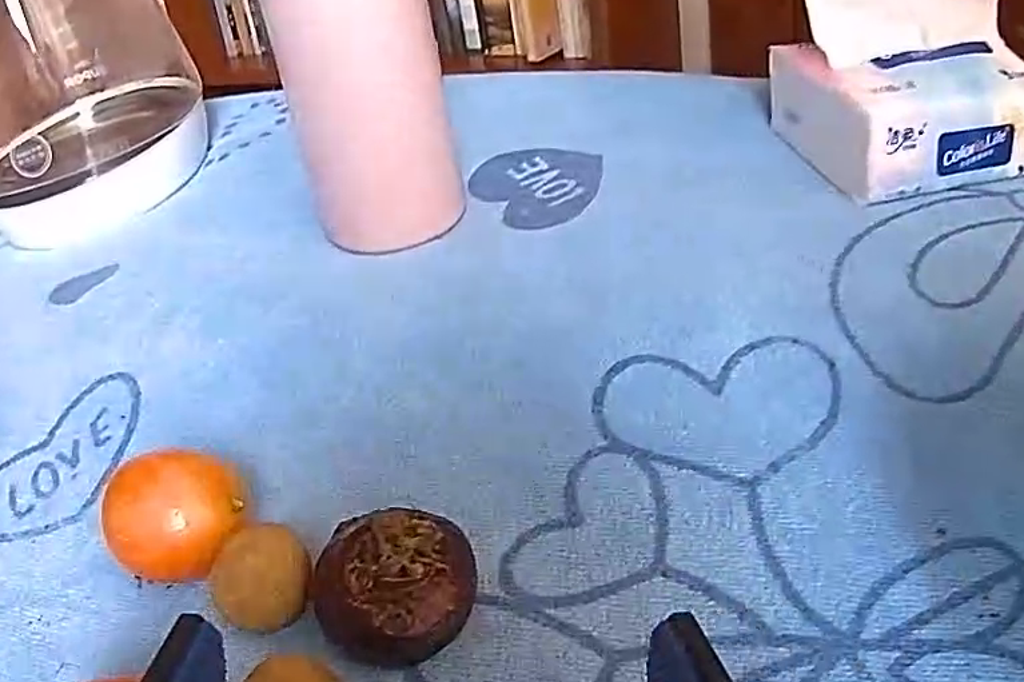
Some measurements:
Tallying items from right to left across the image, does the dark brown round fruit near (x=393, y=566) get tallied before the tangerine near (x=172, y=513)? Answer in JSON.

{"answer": "yes"}

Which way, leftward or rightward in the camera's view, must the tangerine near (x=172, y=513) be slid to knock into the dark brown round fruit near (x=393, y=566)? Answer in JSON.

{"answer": "rightward"}

